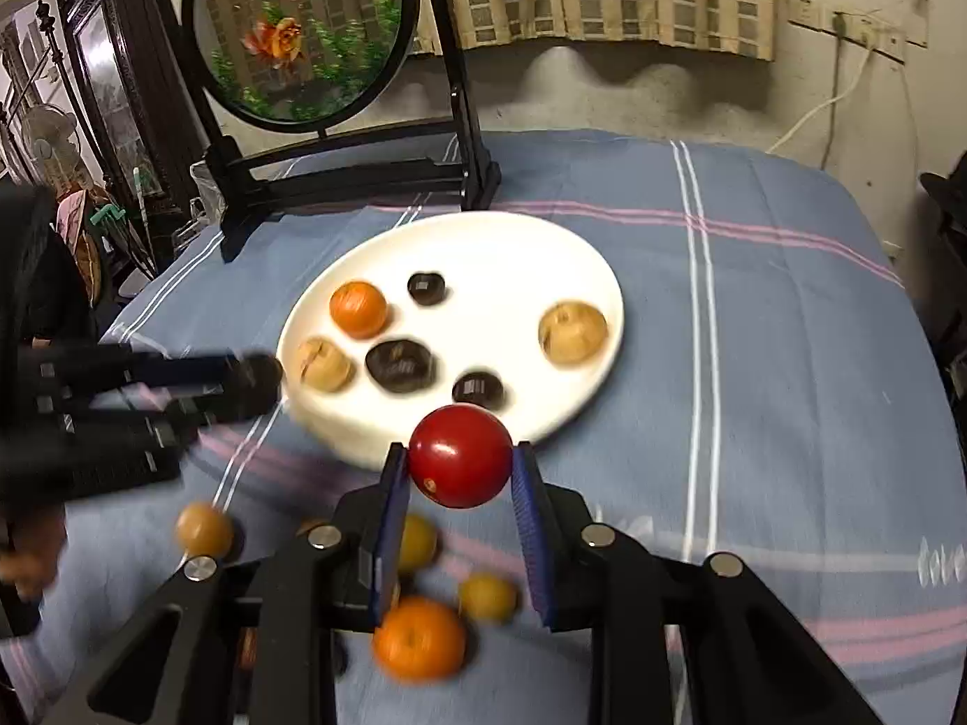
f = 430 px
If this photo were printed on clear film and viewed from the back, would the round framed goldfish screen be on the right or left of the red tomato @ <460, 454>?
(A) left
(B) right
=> B
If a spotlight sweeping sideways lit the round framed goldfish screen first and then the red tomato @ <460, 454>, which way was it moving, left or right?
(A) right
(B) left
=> A
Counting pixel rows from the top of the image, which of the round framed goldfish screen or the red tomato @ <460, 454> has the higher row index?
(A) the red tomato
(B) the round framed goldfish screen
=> A
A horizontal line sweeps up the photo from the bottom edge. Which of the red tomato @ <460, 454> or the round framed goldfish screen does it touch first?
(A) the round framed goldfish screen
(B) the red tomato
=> B
